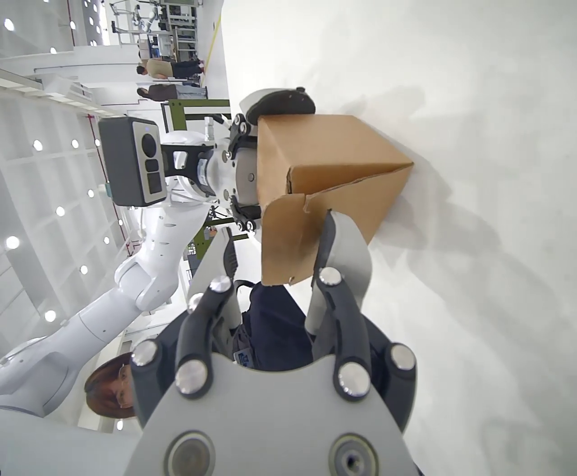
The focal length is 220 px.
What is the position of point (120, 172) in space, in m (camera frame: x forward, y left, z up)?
(0.177, 0.137, 0.047)

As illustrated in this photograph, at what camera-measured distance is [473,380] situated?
0.392ft

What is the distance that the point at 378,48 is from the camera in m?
0.139

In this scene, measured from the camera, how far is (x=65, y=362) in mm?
381

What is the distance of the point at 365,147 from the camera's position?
13.4 centimetres

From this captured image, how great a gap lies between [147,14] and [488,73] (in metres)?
6.574

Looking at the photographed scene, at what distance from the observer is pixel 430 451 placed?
0.158m

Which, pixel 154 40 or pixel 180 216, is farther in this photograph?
pixel 154 40

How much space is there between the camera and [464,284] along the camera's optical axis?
0.387 ft

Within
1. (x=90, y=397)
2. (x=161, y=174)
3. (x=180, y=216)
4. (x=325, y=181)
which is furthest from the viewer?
(x=90, y=397)

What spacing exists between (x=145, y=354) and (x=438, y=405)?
0.202 meters

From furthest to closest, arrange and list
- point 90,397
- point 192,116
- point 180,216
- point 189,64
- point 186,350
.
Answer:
1. point 189,64
2. point 192,116
3. point 90,397
4. point 180,216
5. point 186,350

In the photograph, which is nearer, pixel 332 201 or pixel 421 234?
pixel 332 201

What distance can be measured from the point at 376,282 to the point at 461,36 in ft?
0.567

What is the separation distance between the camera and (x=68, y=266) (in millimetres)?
4322

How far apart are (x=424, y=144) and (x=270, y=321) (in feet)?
2.167

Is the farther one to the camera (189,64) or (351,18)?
(189,64)

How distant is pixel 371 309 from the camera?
8.08 inches

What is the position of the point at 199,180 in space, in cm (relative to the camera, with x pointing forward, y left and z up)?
(26.6, 10.3, 6.0)

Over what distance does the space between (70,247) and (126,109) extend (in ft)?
12.281

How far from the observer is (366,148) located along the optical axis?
5.24 inches

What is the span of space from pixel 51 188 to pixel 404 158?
21.200 ft

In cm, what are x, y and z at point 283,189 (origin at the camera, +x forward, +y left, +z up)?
(12.0, 0.0, 2.2)
